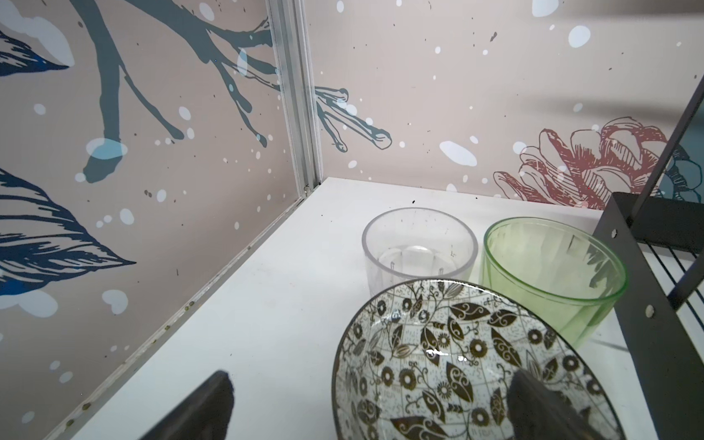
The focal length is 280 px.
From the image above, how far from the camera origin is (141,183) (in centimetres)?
29.1

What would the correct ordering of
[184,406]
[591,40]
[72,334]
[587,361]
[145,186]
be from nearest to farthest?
[184,406] < [587,361] < [72,334] < [145,186] < [591,40]

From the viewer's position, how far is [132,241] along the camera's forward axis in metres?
0.290

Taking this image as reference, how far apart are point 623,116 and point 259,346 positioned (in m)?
0.518

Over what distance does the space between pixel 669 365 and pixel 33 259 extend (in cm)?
44.2

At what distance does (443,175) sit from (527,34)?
0.211 m

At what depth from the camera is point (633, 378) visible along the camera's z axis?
0.196 m

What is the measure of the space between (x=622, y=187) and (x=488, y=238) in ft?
1.198

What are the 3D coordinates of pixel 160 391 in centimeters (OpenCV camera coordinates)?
(-14.4, 12.2, 22.2)

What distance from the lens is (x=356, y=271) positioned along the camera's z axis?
314 mm

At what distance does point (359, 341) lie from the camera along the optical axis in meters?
0.143

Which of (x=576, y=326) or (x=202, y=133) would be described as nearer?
(x=576, y=326)

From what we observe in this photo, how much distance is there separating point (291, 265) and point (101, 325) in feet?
0.578

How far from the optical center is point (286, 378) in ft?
0.724

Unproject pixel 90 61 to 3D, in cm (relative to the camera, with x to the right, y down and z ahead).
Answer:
(-21.2, -12.1, 24.3)

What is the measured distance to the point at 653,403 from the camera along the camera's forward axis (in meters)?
0.174

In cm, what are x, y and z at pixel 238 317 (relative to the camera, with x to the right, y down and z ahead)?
(-10.7, 8.7, 27.3)

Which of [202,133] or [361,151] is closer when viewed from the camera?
[202,133]

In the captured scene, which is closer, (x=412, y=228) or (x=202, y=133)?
(x=412, y=228)

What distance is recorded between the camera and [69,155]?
23.8cm

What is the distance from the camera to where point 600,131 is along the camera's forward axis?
376mm

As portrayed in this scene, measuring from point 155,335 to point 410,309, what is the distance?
305 millimetres

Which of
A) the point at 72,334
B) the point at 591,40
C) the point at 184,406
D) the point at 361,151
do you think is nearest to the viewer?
the point at 184,406
